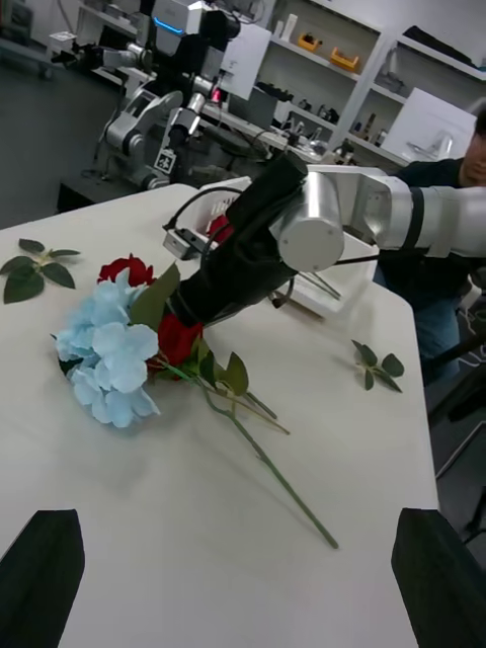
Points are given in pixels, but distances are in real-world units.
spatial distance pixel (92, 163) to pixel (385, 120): 3.79 m
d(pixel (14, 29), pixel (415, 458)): 7.65 m
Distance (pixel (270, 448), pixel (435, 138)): 2.88 m
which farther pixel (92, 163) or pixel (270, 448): pixel (92, 163)
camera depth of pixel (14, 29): 5.69 m
